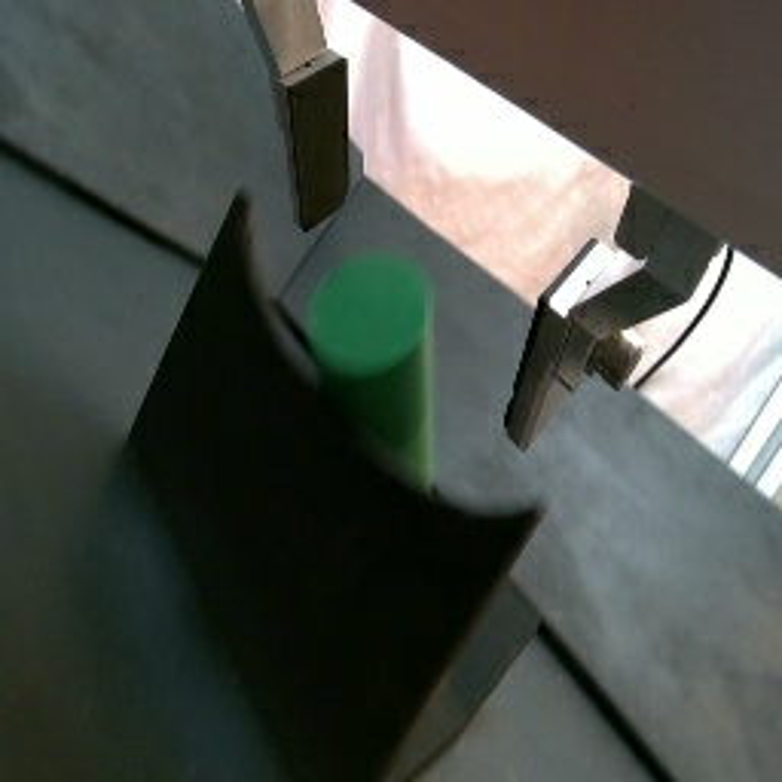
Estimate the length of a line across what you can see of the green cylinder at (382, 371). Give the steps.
True size ≈ 3.0 cm
Edge pixels: (322, 371), (432, 371)
Apparent size = 432 - 322 = 110 px
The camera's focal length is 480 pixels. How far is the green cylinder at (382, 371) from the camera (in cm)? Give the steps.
Depth = focal length * true size / apparent size = 480 * 3.0 / 110 = 13.1 cm
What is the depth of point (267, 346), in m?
0.137
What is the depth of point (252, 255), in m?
0.150
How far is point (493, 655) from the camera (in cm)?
17.7
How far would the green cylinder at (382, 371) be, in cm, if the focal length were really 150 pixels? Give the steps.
Depth = focal length * true size / apparent size = 150 * 3.0 / 110 = 4.1 cm
